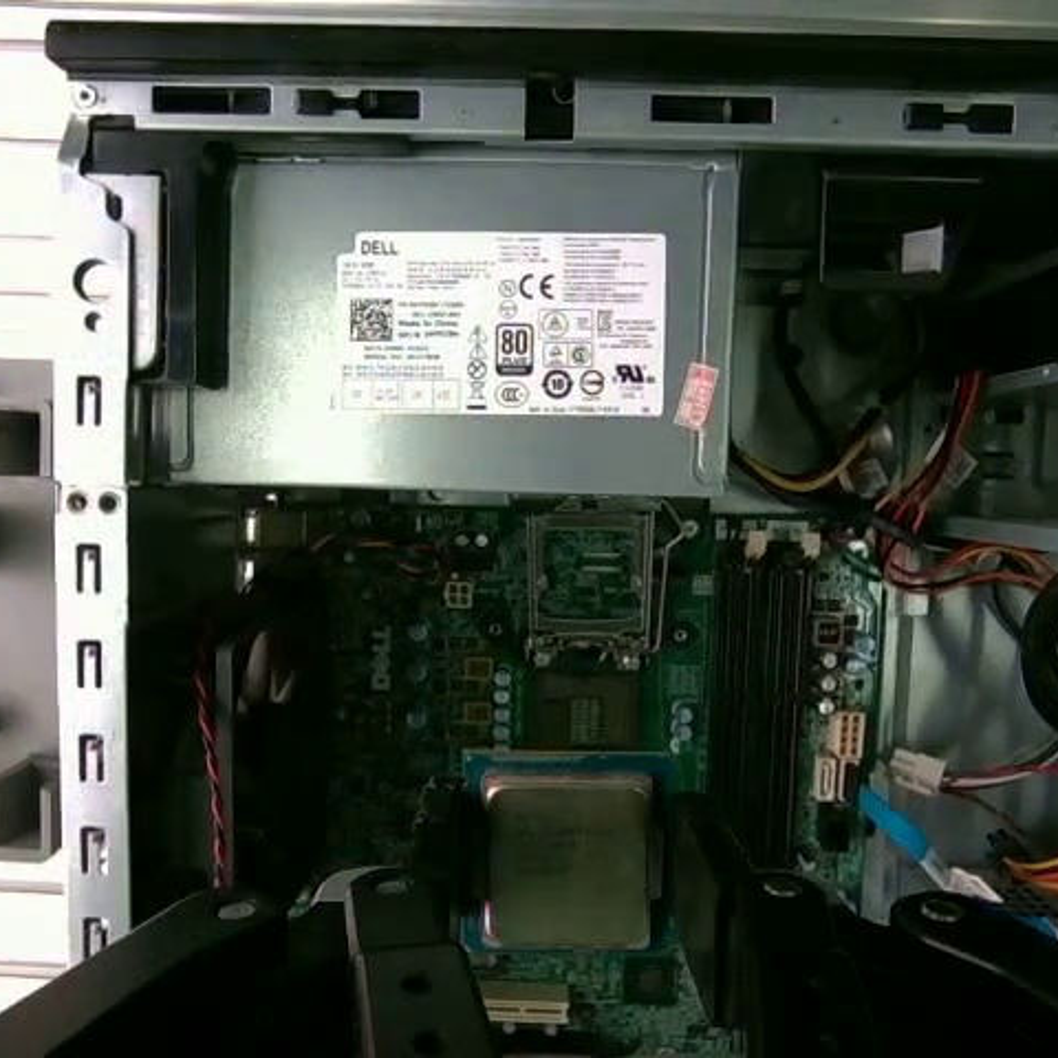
### Please give distance of the grey power supply @ <276, 331> from the white printed label @ <512, 325>. (Unit: cm)
5.6

### Estimate the grey power supply @ <276, 331>'s real width, not how big it looks in the image. (Unit: cm)
7.7

### How long is the grey power supply @ <276, 331> in cm?
12.0

### Where along the depth axis is the grey power supply @ <276, 331>, counting from the camera in cm?
20.8

### If I'm looking through this camera, how far away is the white printed label @ <512, 325> in cm?
20.7

